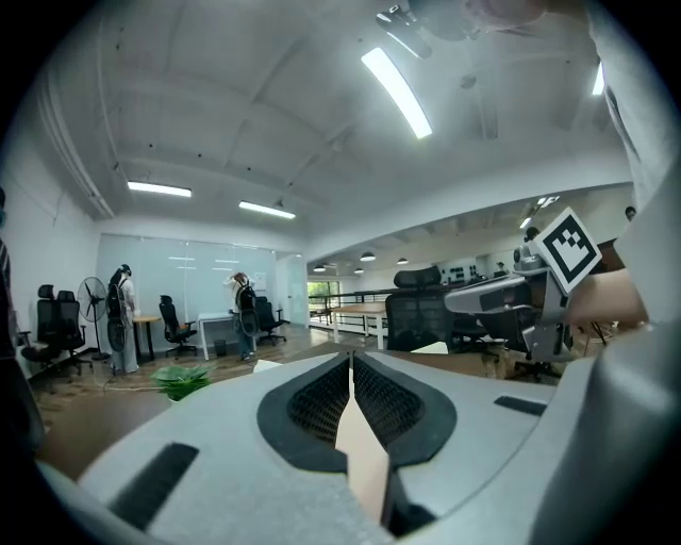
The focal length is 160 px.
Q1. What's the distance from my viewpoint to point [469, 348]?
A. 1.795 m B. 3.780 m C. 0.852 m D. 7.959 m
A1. A

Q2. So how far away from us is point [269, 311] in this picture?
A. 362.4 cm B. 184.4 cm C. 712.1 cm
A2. A

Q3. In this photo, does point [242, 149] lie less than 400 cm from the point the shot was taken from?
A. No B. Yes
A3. B

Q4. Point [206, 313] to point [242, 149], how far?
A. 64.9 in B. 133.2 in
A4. B

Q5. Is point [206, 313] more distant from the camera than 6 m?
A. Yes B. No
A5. B

